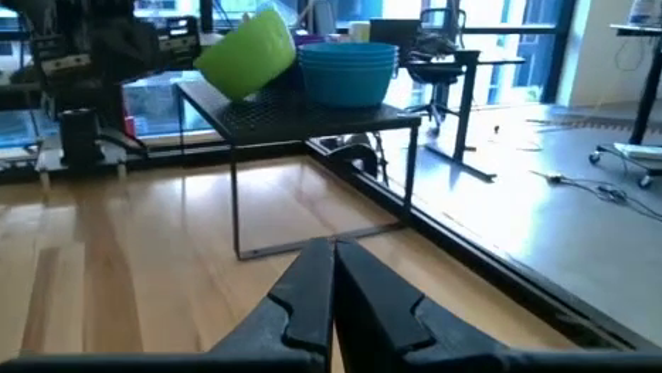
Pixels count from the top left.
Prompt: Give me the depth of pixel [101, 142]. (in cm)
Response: 69.5 cm

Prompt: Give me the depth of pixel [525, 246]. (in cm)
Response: 245.6 cm

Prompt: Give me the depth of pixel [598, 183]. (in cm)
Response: 336.8 cm

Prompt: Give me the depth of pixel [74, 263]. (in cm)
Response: 45.1 cm

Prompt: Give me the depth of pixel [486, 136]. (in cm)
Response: 432.9 cm

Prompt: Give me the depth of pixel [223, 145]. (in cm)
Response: 78.9 cm

